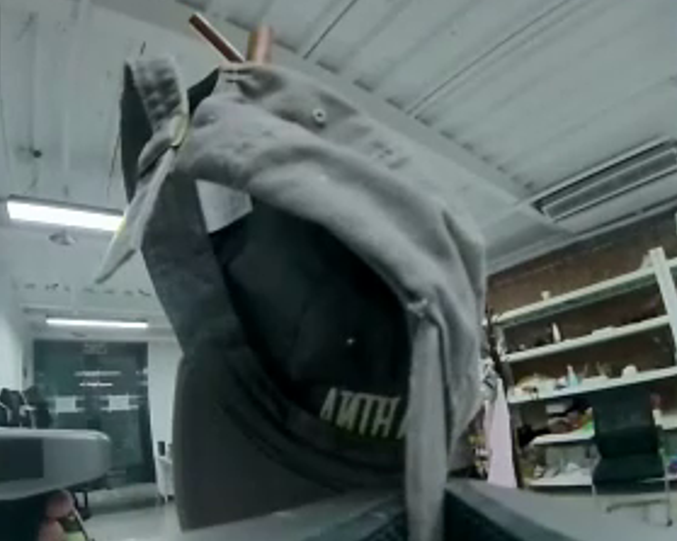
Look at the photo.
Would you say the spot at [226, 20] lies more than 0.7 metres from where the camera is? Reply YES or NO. YES.
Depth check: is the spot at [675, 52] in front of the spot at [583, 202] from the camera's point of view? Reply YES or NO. YES.
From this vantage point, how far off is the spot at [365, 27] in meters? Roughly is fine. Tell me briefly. It's 1.6 metres away.
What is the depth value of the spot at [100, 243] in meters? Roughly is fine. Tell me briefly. I'd say 3.2 metres.
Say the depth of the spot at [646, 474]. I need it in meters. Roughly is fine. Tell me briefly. The spot at [646, 474] sits about 1.6 metres away.
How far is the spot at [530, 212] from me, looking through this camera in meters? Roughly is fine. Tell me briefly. Maybe 3.0 metres.
